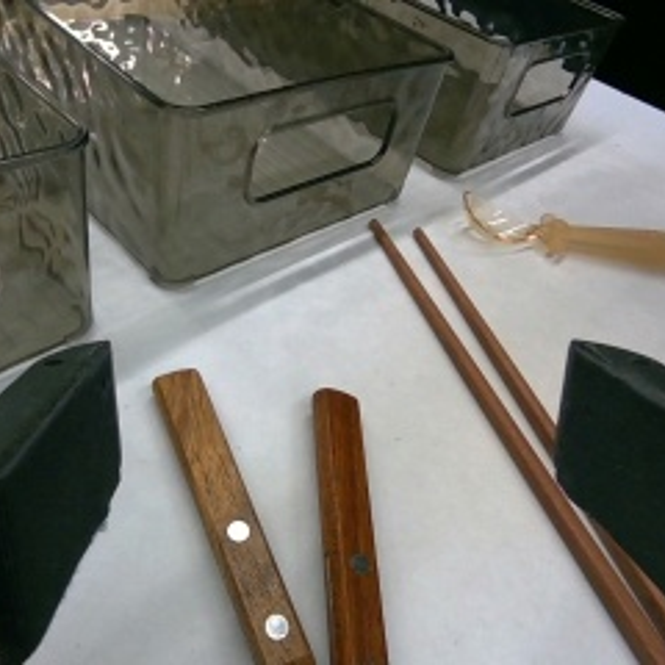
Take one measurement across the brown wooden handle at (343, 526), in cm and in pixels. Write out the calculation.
Physical span ≈ 1.5 cm
Endpoints: (321, 528), (374, 524)
Span in pixels = √((374 - 321)² + (528 - 524)²) = 53 px
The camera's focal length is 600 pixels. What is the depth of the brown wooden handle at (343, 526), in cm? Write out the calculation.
Distance = focal length · physical span / span in pixels = 600 · 1.5 / 53 = 17.0 cm
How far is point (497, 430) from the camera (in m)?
0.216
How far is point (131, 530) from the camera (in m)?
0.167
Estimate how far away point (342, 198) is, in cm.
27.6
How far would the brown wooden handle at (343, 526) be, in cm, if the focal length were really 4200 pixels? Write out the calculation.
Distance = focal length · physical span / span in pixels = 4200 · 1.5 / 53 = 118.9 cm
